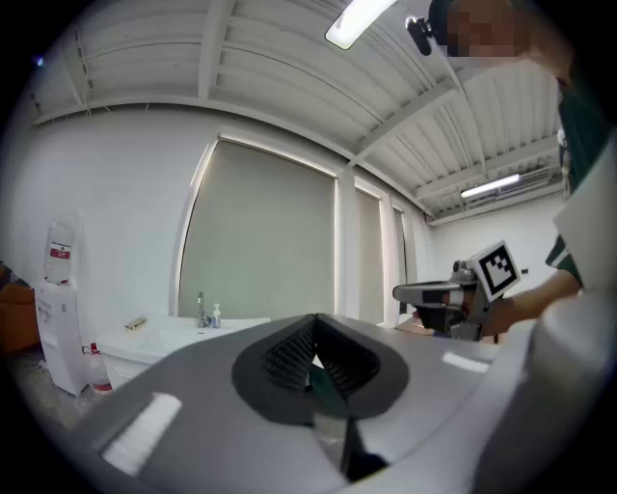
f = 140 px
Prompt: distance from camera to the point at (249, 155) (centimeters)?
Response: 138.0

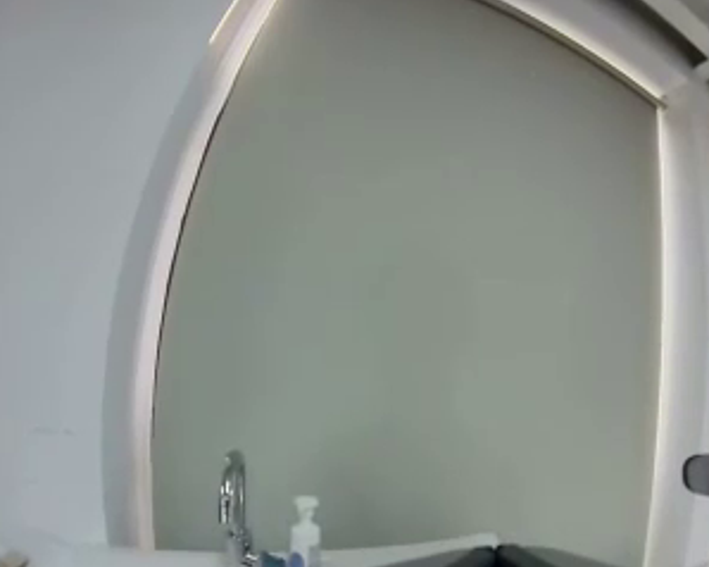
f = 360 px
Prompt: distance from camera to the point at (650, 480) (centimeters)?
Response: 83.0

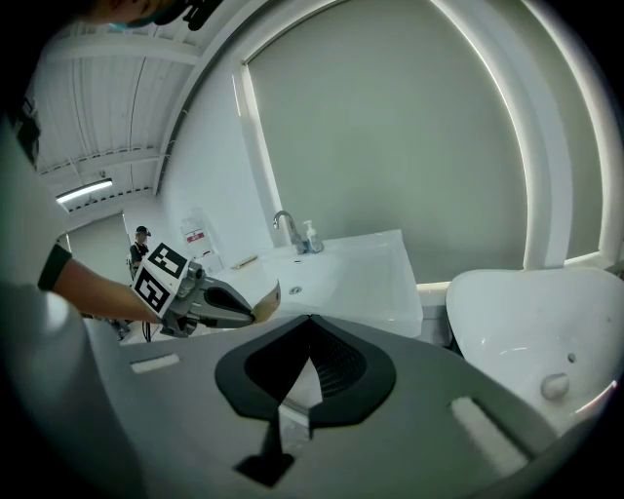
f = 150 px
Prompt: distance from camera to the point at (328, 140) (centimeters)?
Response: 74.7

